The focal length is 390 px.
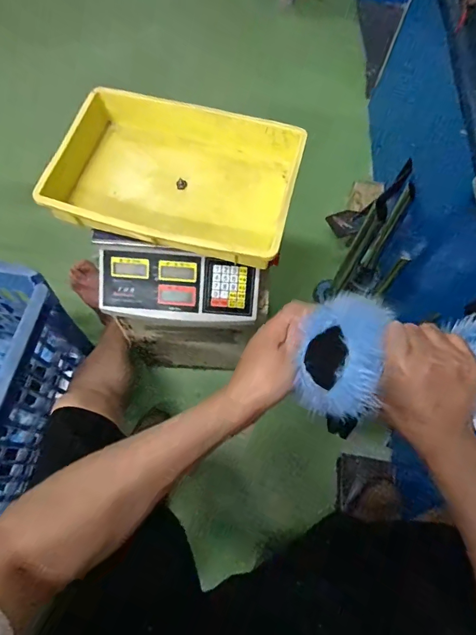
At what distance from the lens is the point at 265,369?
0.379 m

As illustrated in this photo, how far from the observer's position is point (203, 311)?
2.111 feet

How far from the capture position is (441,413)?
1.145 ft

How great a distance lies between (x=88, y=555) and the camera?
0.329m

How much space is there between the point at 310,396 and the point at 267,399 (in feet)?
0.140

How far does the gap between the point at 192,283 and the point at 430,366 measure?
38.8 centimetres

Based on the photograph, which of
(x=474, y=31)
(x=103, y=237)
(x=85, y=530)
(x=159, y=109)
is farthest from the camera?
(x=474, y=31)

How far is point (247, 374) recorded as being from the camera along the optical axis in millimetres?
382

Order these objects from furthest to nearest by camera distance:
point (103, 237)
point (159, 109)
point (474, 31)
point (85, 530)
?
point (474, 31) > point (159, 109) > point (103, 237) > point (85, 530)

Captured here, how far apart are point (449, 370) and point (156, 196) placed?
49.4 centimetres

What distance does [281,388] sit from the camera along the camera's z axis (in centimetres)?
37.2

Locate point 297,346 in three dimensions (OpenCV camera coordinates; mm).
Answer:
(58, 28, 377)

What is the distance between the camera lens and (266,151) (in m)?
0.639

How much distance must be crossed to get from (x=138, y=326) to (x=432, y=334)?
0.568 meters

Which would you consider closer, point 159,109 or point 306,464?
point 159,109

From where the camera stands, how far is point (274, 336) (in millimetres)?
394

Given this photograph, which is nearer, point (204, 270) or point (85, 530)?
point (85, 530)

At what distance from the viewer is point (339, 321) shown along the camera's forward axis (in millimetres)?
380

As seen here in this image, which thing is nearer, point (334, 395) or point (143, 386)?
point (334, 395)

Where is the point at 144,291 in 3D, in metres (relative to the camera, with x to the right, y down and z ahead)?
(-0.155, -0.044, 0.643)

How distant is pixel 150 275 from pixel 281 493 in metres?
0.675

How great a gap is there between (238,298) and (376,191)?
787mm

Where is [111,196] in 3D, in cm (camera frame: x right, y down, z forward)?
(-19.9, -18.9, 60.5)
